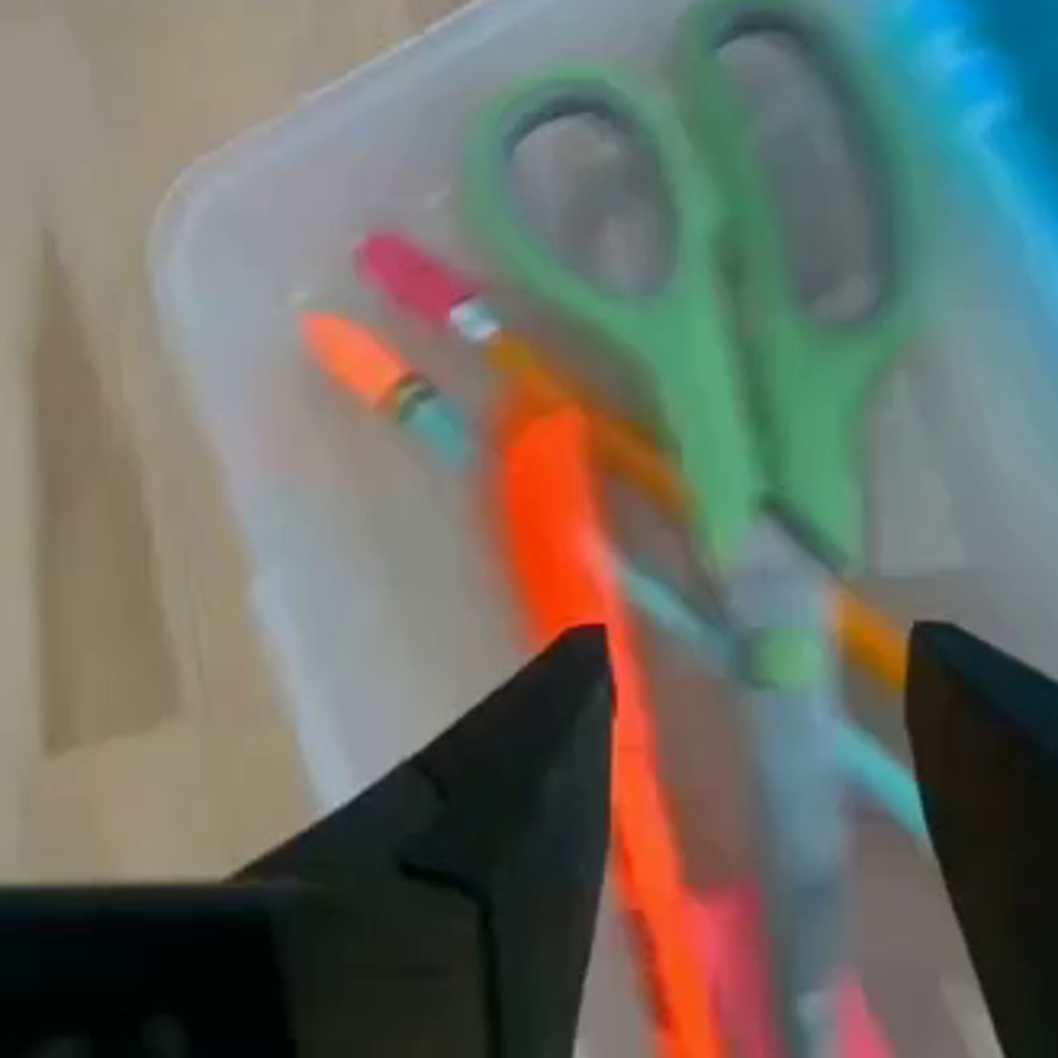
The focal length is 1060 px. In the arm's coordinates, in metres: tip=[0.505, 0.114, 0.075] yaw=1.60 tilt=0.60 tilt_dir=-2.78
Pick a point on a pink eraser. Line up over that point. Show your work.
Pink eraser: at (393, 262)
Going straight down, the gripper lands at: (821, 684)
Offset right in the image: about -0.080 m
Offset up in the image: about 0.080 m
Image right, in the arm's axes = (cos(yaw), sin(yaw)) = (cos(1.60), sin(1.60)) = (-0.029, 1.000)
Image up, in the arm's axes = (-sin(yaw), cos(yaw)) = (-1.000, -0.029)
Move = offset right * image right + offset up * image up = -0.080 * (-0.029, 1.000) + 0.080 * (-1.000, -0.029) = (-0.078, -0.082) m
Goal = tip + move = (0.505, 0.114) + (-0.078, -0.082) = (0.427, 0.032) m
Length of the move = sqrt((-0.078)^2 + (-0.082)^2) = 0.113 m
Lined up to begin with (within 0.02 m)? 0.113 >= 0.02, so no
